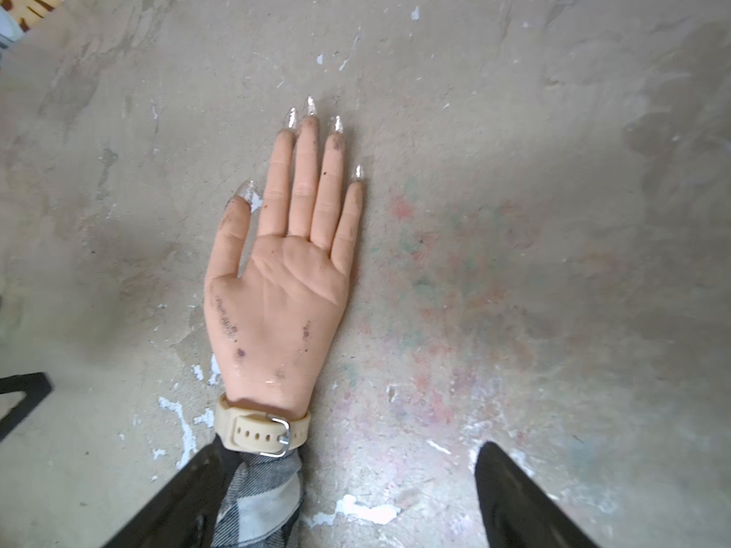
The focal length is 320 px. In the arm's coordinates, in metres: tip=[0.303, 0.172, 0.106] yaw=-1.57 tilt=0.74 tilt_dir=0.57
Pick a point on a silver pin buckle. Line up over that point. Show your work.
Silver pin buckle: at (283, 438)
Spot straight below the gripper: (423, 400)
Offset right in the image ~ -0.068 m
Offset up in the image ~ -0.018 m
Image right, in the arm's axes = (cos(yaw), sin(yaw)) = (cos(-1.57), sin(-1.57)) = (0.001, -1.000)
Image up, in the arm's axes = (-sin(yaw), cos(yaw)) = (1.000, 0.001)
Move = offset right * image right + offset up * image up = -0.068 * (0.001, -1.000) + (-0.018) * (1.000, 0.001) = (-0.018, 0.068) m
Goal = tip + move = (0.303, 0.172) + (-0.018, 0.068) = (0.285, 0.240) m
Length of the move = sqrt((-0.018)**2 + 0.068**2) = 0.070 m
Already lined up (within 0.02 m)? 0.070 >= 0.02, so no
